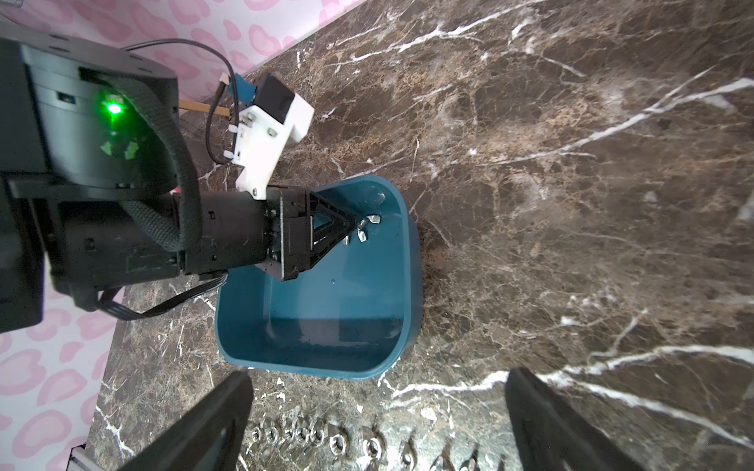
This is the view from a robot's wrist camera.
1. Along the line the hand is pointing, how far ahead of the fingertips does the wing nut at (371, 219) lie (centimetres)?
22 centimetres
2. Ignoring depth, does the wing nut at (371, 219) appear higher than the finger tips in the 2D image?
yes
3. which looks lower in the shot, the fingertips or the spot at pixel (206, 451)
the spot at pixel (206, 451)
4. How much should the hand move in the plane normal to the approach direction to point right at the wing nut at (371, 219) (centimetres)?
left: 1 centimetre, down: 3 centimetres
